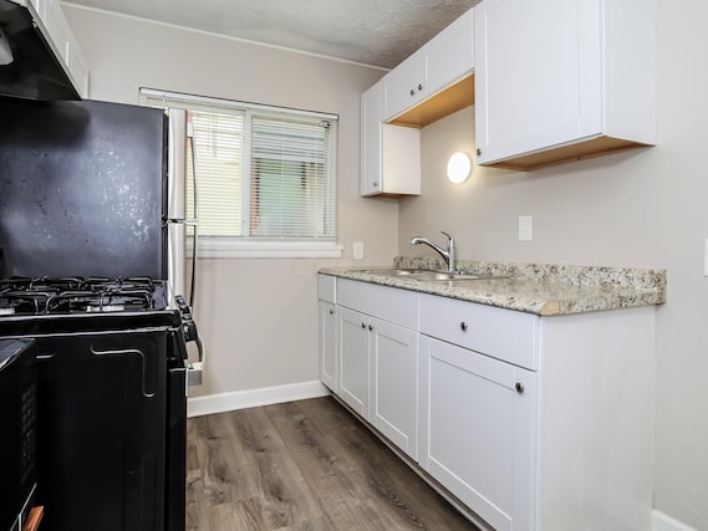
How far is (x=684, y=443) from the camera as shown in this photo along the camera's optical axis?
1388mm

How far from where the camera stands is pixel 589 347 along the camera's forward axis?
1282 mm

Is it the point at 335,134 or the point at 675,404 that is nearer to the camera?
the point at 675,404

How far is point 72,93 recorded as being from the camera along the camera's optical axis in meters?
1.64

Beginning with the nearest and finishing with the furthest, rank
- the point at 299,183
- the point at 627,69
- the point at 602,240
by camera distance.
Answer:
the point at 627,69 → the point at 602,240 → the point at 299,183

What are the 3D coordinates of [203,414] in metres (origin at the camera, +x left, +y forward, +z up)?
(0.91, 2.65, -0.91)

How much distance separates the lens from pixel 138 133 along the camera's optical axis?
180 centimetres

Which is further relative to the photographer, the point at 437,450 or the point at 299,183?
the point at 299,183

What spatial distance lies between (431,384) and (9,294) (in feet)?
4.46

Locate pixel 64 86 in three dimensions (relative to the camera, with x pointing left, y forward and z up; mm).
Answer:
(1053, 1607, 652)

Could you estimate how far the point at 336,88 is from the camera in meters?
2.97

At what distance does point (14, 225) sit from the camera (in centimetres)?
162

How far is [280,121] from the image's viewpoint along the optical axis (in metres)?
2.87

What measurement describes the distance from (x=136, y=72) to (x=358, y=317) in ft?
6.16

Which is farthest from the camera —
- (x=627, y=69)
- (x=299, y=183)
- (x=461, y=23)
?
(x=299, y=183)

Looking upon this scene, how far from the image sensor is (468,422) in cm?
149

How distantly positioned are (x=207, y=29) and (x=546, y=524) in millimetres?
2919

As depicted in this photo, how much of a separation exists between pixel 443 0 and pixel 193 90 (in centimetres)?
151

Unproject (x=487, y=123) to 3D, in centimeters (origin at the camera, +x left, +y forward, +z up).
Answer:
(-57, 181, 60)

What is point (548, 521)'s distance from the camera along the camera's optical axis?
1.21 m

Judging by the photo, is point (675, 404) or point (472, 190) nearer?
point (675, 404)

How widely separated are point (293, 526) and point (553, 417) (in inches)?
40.6

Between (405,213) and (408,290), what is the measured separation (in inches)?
53.2
